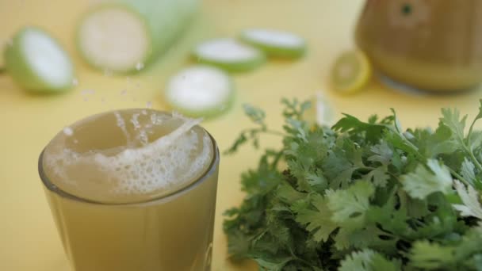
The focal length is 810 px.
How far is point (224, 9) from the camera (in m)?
0.89
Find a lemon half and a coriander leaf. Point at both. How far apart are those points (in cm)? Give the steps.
Lemon half: pixel (350, 71), depth ≈ 69.5 cm
Coriander leaf: pixel (427, 180), depth ≈ 39.6 cm
Offset across the image ≈ 7.7 cm
Depth offset = 69.5 - 39.6 = 29.9 cm
Total distance = √(offset across the image² + depth offset²) = √(7.7² + 29.9²) = 30.9 cm
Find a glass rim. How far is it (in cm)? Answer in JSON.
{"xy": [135, 203], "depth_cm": 41.7}
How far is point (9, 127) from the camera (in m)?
0.62
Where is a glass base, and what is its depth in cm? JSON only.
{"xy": [418, 90], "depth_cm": 68.5}
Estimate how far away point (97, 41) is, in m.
0.71
